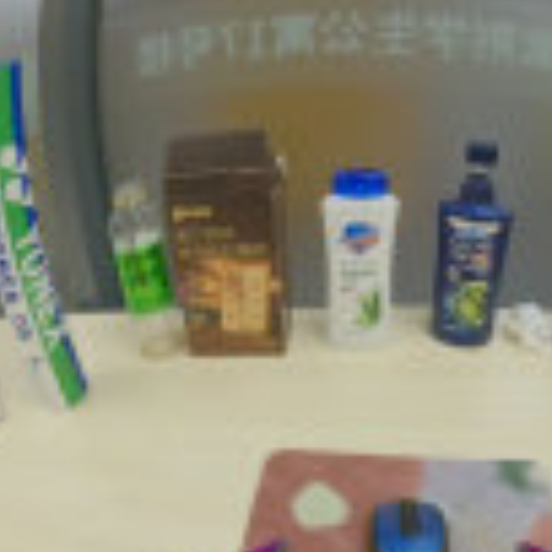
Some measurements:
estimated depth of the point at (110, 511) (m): 0.369
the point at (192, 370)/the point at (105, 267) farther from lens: point at (105, 267)
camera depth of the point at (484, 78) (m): 0.563
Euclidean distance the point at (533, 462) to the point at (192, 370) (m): 0.383
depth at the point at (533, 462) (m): 0.351
